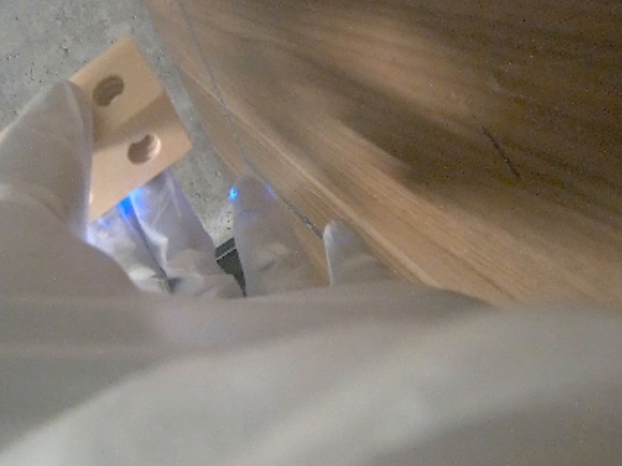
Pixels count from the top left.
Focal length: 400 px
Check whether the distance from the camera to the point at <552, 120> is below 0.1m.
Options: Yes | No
No

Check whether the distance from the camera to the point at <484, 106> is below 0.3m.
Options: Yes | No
Yes

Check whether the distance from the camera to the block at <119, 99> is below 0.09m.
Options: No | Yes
No

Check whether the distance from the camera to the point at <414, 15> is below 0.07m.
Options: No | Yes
No

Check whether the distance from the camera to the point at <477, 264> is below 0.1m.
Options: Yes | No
No

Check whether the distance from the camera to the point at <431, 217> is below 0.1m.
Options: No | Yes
No

